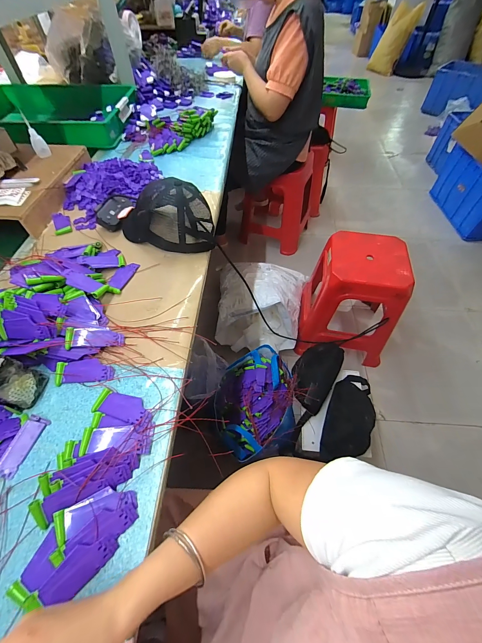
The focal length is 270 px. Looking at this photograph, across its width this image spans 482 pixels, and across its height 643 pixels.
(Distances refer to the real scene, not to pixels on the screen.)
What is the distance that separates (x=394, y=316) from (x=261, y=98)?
3.350 ft

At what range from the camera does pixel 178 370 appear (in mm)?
450

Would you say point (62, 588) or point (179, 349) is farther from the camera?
point (179, 349)

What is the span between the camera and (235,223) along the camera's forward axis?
5.922 feet

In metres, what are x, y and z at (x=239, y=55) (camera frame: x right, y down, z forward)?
(-0.007, -1.067, 1.072)

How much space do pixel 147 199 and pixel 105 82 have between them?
0.915 meters

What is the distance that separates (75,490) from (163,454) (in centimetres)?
10.9

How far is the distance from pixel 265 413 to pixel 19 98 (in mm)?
1512

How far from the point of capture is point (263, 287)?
1166mm

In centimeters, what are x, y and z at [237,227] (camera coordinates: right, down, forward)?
(-2.5, -62.9, 178.9)

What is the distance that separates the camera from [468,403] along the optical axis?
4.084 feet

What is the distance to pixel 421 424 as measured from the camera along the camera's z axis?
3.477 feet

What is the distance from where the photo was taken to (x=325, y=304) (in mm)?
1073

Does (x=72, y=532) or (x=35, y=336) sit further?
(x=35, y=336)

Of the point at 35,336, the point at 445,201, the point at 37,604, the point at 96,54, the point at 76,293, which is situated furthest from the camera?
the point at 445,201

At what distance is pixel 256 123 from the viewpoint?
1201mm

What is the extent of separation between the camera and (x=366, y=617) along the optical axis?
0.498 ft

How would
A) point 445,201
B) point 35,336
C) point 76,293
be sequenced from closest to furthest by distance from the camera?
point 35,336
point 76,293
point 445,201

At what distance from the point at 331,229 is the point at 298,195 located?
0.523 meters

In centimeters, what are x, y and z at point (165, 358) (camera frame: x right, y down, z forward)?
(-13.0, 6.3, 45.9)

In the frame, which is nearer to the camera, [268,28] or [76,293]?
[76,293]

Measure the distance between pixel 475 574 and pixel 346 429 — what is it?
2.566 ft

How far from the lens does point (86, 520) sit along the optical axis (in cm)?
31.7
